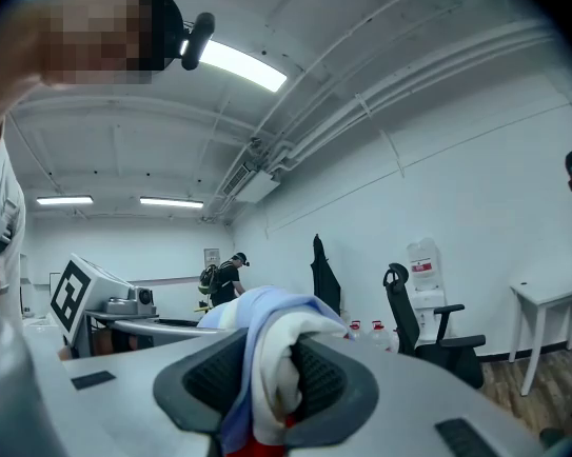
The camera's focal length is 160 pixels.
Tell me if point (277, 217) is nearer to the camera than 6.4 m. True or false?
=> True
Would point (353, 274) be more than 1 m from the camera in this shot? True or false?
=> True
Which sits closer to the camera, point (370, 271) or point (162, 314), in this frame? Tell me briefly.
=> Comparing point (370, 271) with point (162, 314), the nearer to the camera is point (370, 271).
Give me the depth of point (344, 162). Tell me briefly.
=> In camera coordinates, point (344, 162) has a depth of 2.04 m.
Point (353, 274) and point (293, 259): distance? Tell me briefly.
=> The actual distance between point (353, 274) and point (293, 259) is close to 1.05 m.
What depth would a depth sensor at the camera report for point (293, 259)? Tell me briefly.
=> The camera sees point (293, 259) at a depth of 2.59 m.
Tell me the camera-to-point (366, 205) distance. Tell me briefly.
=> Point (366, 205) has a depth from the camera of 1.79 m.
